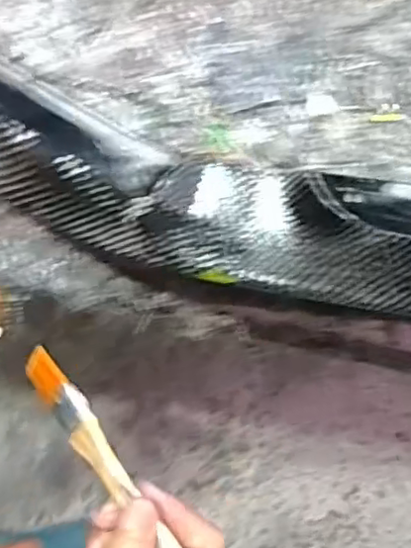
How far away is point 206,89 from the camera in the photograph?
0.606m

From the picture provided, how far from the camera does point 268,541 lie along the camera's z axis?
3.946 feet

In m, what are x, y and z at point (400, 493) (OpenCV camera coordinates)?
(0.400, 0.450, 1.228)

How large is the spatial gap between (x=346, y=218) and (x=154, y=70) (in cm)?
28.8

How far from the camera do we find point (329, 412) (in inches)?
49.68

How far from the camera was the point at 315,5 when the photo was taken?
0.637 metres

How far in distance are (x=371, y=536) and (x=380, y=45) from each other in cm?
97.4

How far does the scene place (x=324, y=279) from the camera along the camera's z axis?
1.506ft

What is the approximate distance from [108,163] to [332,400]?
0.940 m

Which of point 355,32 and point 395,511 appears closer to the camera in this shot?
point 355,32

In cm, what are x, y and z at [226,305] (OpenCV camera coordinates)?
(1.9, 2.9, 56.2)

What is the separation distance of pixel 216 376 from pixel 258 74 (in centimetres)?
79.0

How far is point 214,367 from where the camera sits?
1.282 metres

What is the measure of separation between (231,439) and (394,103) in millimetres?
842

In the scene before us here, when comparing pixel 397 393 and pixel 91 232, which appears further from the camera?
pixel 397 393

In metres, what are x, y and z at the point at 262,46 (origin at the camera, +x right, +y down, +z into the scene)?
(0.058, -0.227, 0.621)

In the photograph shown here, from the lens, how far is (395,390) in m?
1.270

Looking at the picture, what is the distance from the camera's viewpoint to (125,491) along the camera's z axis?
0.303 meters

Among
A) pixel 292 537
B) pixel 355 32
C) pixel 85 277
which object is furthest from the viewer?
pixel 292 537

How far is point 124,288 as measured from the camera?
562mm

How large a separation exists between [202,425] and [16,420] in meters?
0.382

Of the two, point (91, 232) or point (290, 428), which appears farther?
point (290, 428)

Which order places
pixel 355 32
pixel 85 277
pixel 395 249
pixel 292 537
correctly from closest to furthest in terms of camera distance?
pixel 395 249 < pixel 85 277 < pixel 355 32 < pixel 292 537
